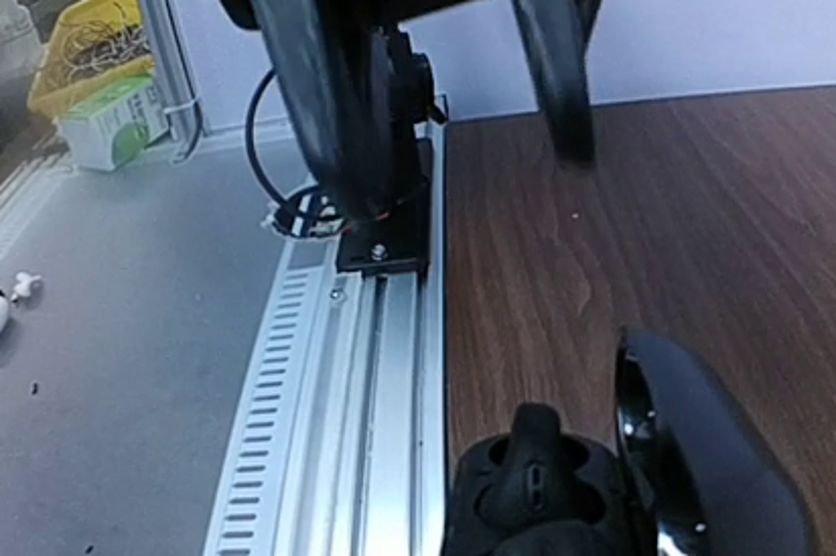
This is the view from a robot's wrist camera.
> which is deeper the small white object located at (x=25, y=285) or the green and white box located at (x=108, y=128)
green and white box
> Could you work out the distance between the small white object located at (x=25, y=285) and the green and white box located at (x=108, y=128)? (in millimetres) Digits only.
242
